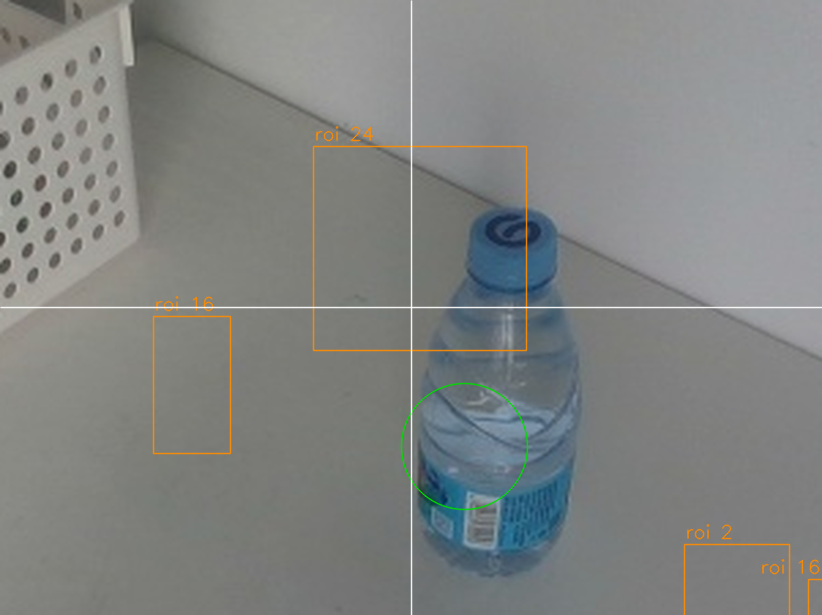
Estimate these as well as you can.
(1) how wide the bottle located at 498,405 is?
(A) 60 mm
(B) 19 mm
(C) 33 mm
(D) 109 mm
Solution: A
